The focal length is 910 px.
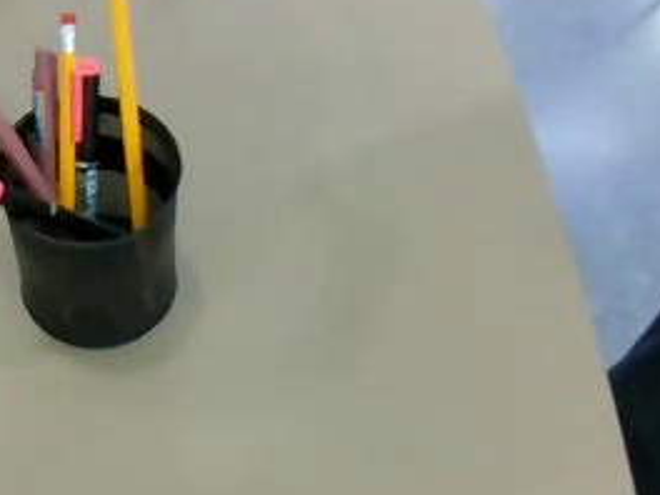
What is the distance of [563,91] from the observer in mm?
1999

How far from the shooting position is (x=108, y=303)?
1.346 ft

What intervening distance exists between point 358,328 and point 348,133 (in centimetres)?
13.2

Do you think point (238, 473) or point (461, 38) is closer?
point (238, 473)

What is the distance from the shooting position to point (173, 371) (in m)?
0.446

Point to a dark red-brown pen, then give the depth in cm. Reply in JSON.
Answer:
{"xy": [18, 151], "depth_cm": 37.1}

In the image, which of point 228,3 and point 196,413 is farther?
point 228,3

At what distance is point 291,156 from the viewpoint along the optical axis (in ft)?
1.745

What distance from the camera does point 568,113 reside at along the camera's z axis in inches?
77.36

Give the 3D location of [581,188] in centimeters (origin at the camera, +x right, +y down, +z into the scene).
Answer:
(52.5, -12.8, 184.9)

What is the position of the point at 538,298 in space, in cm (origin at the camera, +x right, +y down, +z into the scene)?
(11.9, 2.7, 50.8)

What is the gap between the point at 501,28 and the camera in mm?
2079

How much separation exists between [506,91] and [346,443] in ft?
0.898

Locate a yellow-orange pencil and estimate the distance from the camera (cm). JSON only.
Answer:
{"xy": [126, 93], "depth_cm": 38.4}

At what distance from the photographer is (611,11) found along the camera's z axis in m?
2.199

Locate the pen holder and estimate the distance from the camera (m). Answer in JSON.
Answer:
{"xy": [98, 251], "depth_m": 0.371}

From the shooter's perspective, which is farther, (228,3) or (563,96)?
(563,96)

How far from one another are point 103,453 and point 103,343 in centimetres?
5.7

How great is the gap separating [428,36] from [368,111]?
88 mm

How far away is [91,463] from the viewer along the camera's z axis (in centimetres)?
41.2
